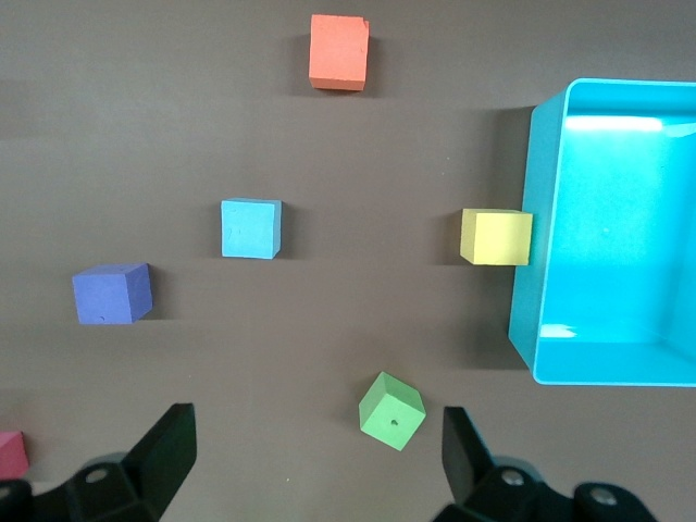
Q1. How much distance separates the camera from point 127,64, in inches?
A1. 19.3 in from the camera.

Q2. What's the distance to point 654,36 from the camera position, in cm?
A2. I'd say 49.2 cm.

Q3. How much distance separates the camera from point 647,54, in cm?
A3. Its depth is about 49.6 cm.

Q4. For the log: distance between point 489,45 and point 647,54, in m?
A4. The distance is about 0.190 m.

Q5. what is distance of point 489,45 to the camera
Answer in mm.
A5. Roughly 491 mm from the viewpoint.

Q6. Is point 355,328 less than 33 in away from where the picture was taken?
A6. yep

